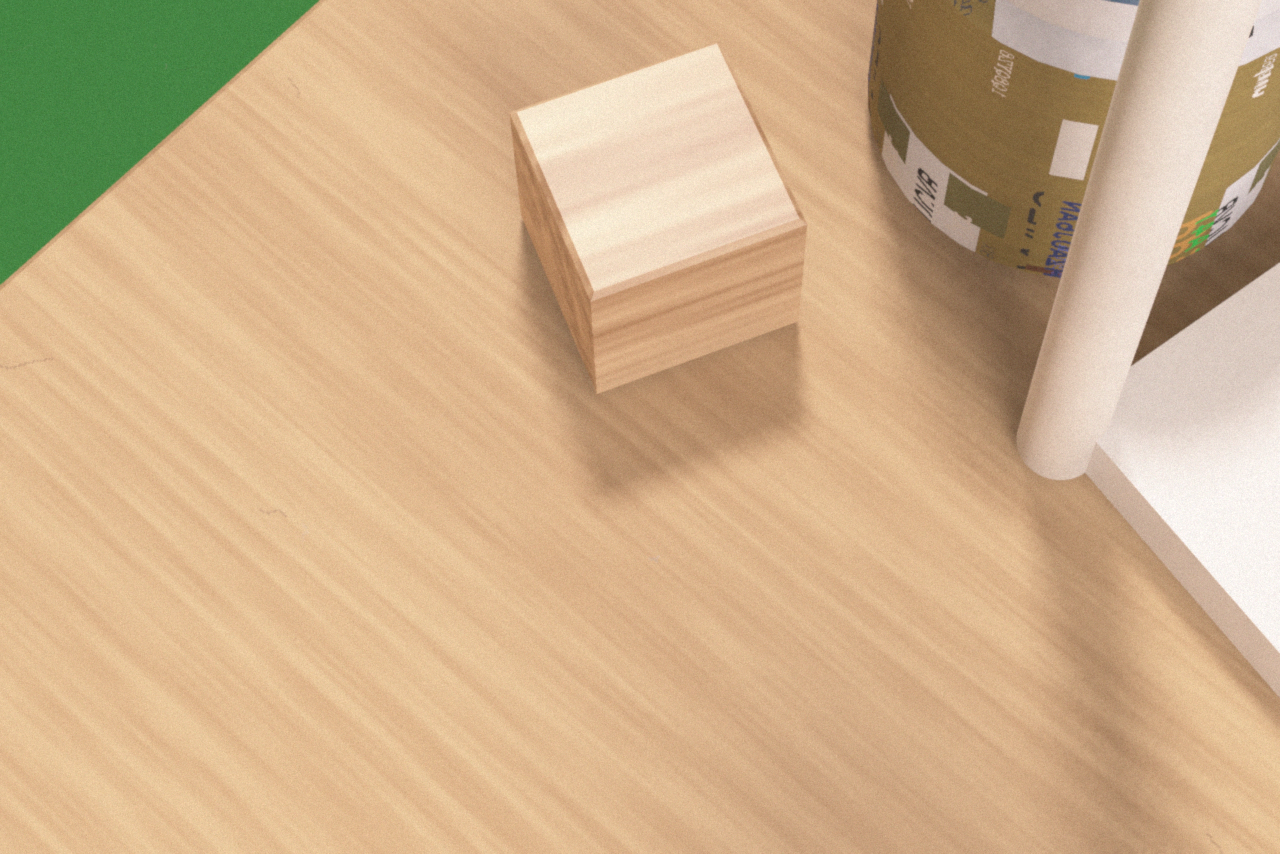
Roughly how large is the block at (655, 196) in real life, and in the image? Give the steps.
True size ≈ 5.7 cm
Opposite edges: (612, 77), (711, 351)
Apparent size = sqrt((711 - 612)^2 + (351 - 77)^2) = 291 px
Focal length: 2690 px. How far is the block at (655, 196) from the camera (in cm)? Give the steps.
Depth = focal length * true size / apparent size = 2690 * 5.7 / 291 = 52.7 cm
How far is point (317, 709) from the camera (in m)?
0.494
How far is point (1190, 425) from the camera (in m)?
0.497
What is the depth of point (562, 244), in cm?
49.0
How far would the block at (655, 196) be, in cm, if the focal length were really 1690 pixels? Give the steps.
Depth = focal length * true size / apparent size = 1690 * 5.7 / 291 = 33.1 cm
